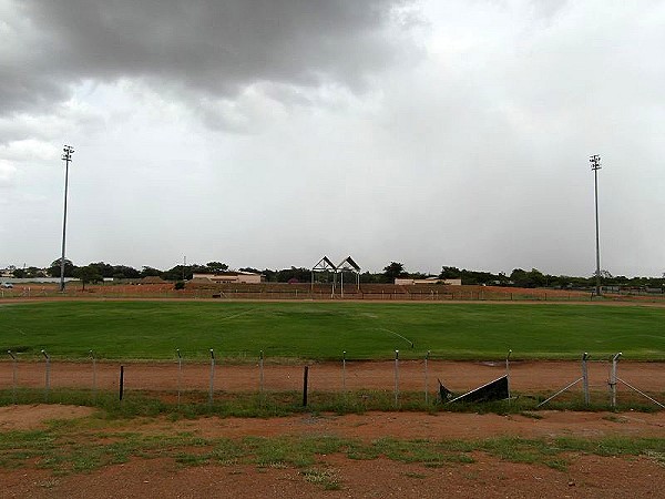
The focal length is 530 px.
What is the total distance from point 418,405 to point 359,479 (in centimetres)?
846

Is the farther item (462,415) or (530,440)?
(462,415)

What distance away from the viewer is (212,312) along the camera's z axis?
53.0 meters

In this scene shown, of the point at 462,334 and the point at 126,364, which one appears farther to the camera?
the point at 462,334

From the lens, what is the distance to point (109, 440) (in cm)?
1406

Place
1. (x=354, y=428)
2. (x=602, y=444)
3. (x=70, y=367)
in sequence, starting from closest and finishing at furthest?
(x=602, y=444)
(x=354, y=428)
(x=70, y=367)

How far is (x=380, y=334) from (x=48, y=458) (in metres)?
26.9

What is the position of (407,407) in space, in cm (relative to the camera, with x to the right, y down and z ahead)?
(254, 536, 1800)

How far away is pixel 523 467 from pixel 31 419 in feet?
48.1

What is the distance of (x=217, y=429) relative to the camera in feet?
51.0

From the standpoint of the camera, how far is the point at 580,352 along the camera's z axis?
3059 centimetres

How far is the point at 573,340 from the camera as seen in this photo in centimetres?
3531

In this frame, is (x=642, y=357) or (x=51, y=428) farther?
(x=642, y=357)

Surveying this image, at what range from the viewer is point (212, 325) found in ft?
135

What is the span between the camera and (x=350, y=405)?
1808 centimetres

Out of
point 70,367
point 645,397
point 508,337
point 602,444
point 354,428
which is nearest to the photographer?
point 602,444

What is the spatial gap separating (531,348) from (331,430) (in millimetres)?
20428

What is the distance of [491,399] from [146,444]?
448 inches

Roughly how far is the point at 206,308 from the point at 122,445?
1779 inches

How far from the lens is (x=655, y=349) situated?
103 feet

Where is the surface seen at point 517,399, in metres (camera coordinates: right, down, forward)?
(6.61, 5.38, 19.00)

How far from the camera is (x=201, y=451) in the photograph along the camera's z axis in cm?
1222

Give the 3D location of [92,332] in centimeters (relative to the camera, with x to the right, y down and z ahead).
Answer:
(-1692, 582, 3741)
